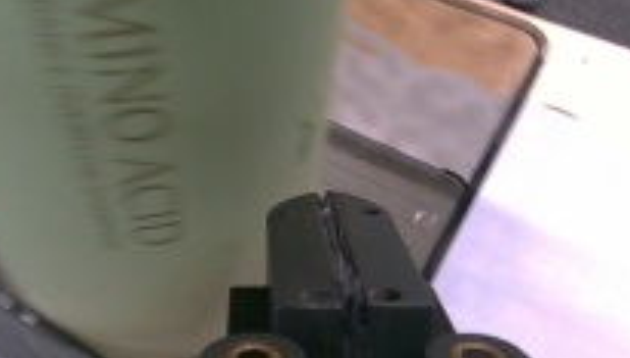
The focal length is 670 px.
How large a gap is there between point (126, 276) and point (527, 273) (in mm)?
170

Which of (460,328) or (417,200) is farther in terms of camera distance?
(417,200)

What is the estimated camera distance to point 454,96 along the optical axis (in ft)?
0.794

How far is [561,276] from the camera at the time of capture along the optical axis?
0.244 m

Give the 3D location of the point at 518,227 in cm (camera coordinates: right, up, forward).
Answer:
(7.6, -1.9, 25.6)

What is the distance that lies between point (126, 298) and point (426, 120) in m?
0.162

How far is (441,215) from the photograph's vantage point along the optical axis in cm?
25.6

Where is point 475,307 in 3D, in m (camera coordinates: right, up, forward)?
(0.055, -0.045, 0.233)

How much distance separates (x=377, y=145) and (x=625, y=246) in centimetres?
10.0

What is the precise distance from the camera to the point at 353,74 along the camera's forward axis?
256mm

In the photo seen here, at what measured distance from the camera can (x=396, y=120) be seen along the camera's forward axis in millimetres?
262

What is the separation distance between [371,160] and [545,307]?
0.277ft

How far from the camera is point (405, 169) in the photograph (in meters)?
0.267

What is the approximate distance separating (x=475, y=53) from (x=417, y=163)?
0.186ft

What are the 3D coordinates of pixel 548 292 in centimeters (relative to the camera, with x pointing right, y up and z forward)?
(8.2, -4.0, 24.0)

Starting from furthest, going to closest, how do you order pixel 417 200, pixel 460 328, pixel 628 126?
pixel 628 126
pixel 417 200
pixel 460 328

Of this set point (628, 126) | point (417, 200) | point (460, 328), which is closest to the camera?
point (460, 328)

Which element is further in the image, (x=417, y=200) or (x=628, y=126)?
(x=628, y=126)

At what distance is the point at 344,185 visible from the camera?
0.261 metres

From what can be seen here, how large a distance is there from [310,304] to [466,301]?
0.546 ft

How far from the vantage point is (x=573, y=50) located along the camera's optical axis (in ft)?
1.082

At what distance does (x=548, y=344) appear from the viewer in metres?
0.227
